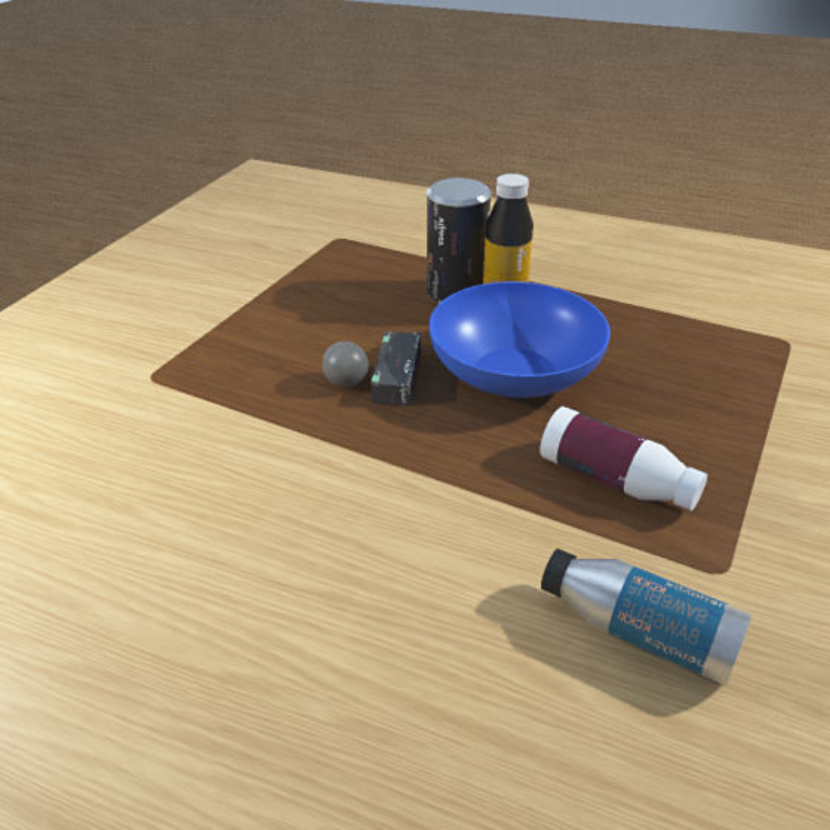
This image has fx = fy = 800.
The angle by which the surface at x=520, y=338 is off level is 32 deg.
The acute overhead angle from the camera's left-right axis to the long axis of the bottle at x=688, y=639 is 32 deg.
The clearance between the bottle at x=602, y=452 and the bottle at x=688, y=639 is 0.085 m.
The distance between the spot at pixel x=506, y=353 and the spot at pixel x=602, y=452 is 0.203 m.
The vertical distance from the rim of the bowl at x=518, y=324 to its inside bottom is 0.051 m.
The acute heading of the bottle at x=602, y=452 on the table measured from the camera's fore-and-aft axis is 53 deg.
